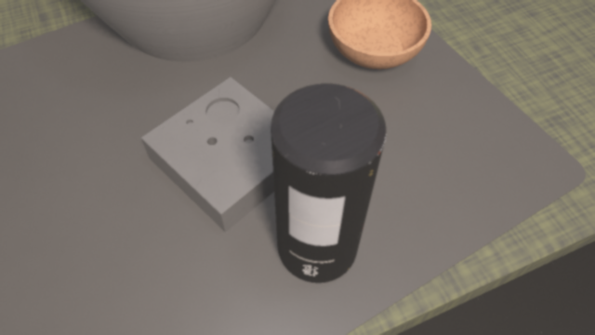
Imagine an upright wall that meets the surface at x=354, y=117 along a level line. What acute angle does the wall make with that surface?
Approximately 90°.
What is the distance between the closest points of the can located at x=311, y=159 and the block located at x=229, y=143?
Approximately 2.5 cm.
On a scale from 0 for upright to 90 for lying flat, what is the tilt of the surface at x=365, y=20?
Approximately 46°.
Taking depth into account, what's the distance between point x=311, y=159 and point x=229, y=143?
Approximately 14.9 cm.
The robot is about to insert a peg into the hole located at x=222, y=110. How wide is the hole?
Approximately 2.5 cm.
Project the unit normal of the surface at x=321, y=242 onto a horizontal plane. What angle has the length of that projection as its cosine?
Approximately 0°.
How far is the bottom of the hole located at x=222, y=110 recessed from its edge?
Approximately 0.4 cm.
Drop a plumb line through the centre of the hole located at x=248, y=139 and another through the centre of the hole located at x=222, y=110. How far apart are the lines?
Approximately 3.4 cm.
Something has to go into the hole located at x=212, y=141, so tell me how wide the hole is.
Approximately 0.7 cm.
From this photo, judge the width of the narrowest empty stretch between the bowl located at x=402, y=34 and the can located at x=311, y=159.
Approximately 12.9 cm.
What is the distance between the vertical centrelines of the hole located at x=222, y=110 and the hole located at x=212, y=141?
Approximately 2.9 cm.
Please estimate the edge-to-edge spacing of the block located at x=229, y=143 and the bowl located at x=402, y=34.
Approximately 8.3 cm.
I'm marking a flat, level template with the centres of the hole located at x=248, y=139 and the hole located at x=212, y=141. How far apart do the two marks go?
Approximately 2.6 cm.
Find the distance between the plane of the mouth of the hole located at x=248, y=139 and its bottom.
Approximately 0.5 cm.
